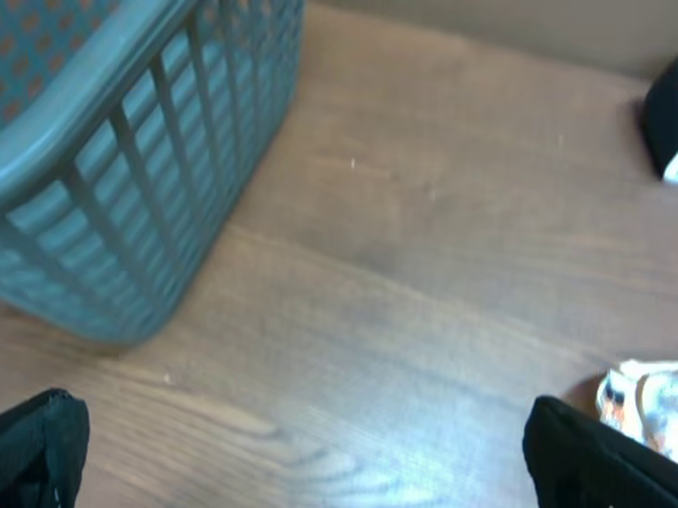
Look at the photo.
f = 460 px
Input: Say how much deeper pixel (69,322) sits than pixel (129,54). I need it in centimetres. Roughly is fine. Say it as you would aloud.
Output: Eleven centimetres
Input: Say how much deeper pixel (502,75) sits than pixel (223,376). I need it in centimetres. Roughly is fine. Say it as you would aloud.
Output: Twenty centimetres
Input: How far does the camera sit from pixel (561,371) (centimetres)? Roughly is fine. Say it as you would aloud.
Output: Forty-one centimetres
Input: Let me know whether pixel (360,352) is farther from the camera than 18 centimetres. Return a boolean.
Output: True
